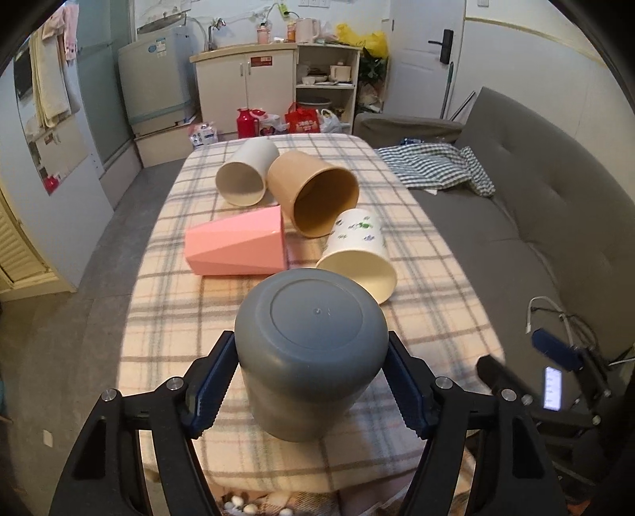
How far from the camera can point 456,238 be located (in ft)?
1.950

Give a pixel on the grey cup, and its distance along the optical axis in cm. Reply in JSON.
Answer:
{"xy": [310, 357], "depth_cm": 8.1}

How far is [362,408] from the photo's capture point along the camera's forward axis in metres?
0.168

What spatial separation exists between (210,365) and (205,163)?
1.434 feet

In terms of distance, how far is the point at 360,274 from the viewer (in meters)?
0.204

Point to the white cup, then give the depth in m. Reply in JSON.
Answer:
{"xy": [246, 175], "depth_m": 0.294}

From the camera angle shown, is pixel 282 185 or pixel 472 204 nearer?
pixel 282 185

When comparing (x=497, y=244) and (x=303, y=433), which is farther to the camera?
(x=497, y=244)

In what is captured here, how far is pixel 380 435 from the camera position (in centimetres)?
15.2

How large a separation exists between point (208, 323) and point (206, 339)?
1.6 centimetres

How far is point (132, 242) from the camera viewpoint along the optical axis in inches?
38.41

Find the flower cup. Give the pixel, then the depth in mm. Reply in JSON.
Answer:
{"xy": [357, 254], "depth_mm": 184}

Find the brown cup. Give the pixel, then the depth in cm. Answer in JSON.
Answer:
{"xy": [318, 195], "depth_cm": 31.6}

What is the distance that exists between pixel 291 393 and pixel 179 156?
77.57 inches

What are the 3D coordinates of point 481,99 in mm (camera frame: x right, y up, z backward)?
(771, 770, -670)

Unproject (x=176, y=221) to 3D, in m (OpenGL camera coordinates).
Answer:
(-0.184, 0.071, -0.299)

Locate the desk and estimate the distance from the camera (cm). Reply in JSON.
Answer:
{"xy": [417, 318], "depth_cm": 22.0}

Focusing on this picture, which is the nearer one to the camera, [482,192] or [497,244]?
[497,244]

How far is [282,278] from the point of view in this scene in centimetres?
10.8

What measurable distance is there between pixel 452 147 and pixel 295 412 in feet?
3.692

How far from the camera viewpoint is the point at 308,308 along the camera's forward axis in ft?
0.320

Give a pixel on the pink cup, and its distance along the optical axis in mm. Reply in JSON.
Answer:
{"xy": [238, 246], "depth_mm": 206}

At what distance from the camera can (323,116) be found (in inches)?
60.17
